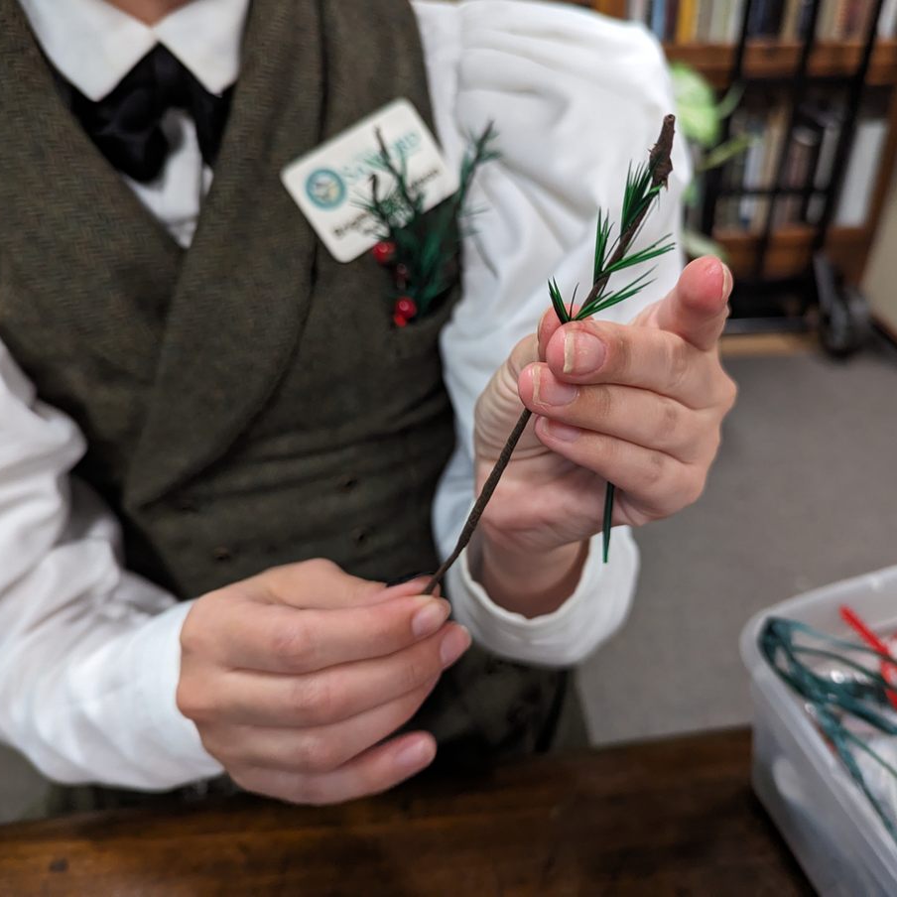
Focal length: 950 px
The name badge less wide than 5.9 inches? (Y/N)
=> Y
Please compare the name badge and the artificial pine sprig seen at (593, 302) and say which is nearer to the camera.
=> The artificial pine sprig, it seems.
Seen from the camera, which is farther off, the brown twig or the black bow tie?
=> the black bow tie
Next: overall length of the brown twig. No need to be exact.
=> 7 inches or so.
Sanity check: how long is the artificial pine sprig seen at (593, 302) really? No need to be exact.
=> Around 7 inches long.
